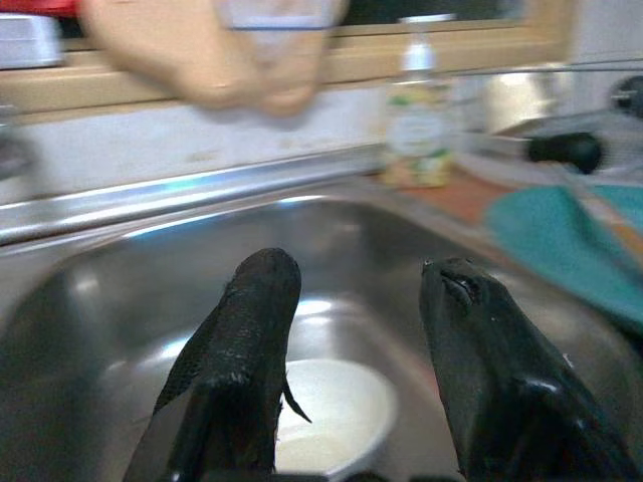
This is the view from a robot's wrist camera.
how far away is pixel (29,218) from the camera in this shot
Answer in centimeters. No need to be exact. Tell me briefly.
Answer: From where the picture was taken, pixel (29,218) is about 43 cm away.
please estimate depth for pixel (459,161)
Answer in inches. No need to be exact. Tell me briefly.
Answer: Seen from the camera, pixel (459,161) lies at a depth of 21 in.
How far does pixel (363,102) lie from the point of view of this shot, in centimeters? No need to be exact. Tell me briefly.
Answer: Pixel (363,102) has a depth from the camera of 56 cm.
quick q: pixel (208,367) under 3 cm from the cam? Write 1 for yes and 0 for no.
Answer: 0
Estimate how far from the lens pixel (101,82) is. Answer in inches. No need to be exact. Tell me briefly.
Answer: The range from the camera to pixel (101,82) is 18 in.
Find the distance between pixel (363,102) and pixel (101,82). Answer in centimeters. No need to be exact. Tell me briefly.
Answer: The 3D distance between pixel (363,102) and pixel (101,82) comes to 32 cm.
